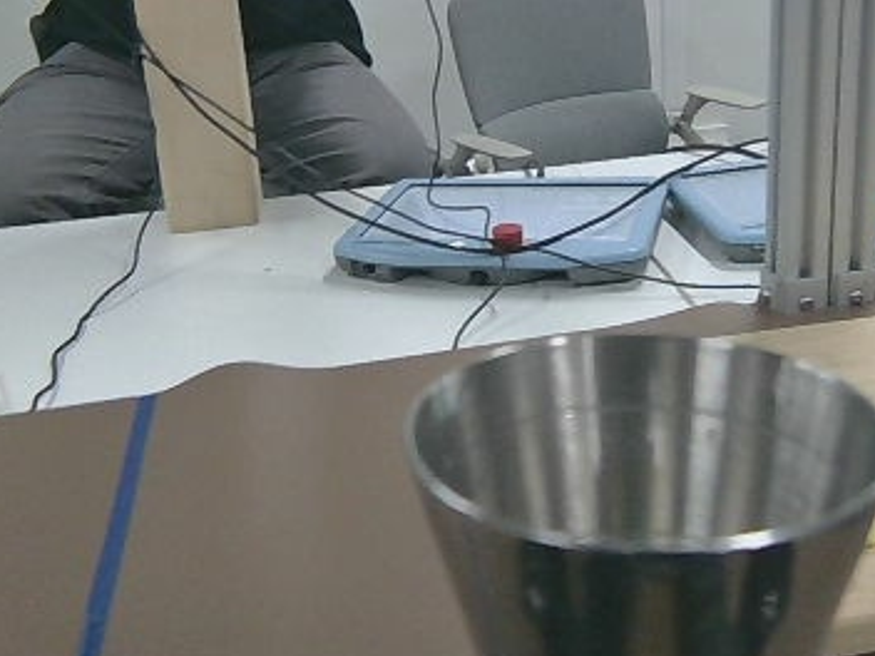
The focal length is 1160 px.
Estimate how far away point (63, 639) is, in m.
0.451
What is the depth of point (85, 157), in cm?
139.2
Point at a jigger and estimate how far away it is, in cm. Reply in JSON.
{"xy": [650, 505], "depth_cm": 14.6}
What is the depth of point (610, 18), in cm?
224.6
